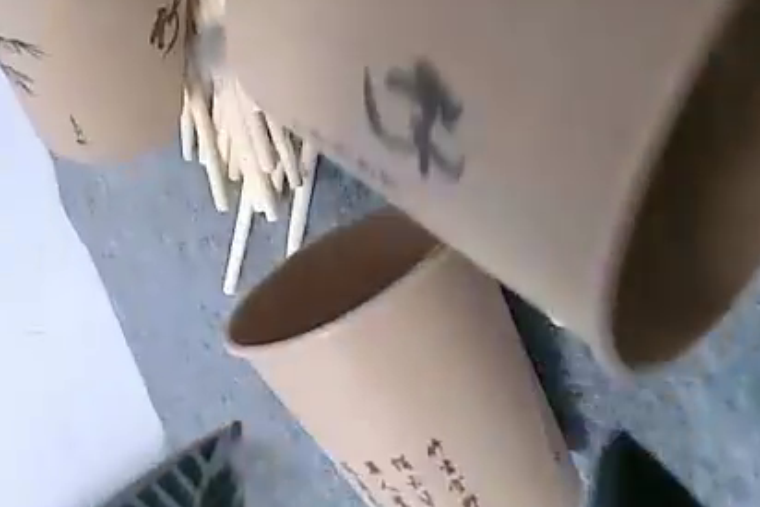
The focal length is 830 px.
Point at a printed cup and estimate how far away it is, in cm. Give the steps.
Location: (412, 415)
Opposite edges: (338, 471), (513, 320)
Size in pixels = √((513 − 338)² + (471 − 320)²) = 231 px
True size ≈ 6.0 cm
Distance = focal length × true size ÷ size in pixels = 830 × 6.0 ÷ 231 = 21.6 cm
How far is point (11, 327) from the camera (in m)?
0.52
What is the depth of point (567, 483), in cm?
21.9
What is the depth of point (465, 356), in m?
0.20
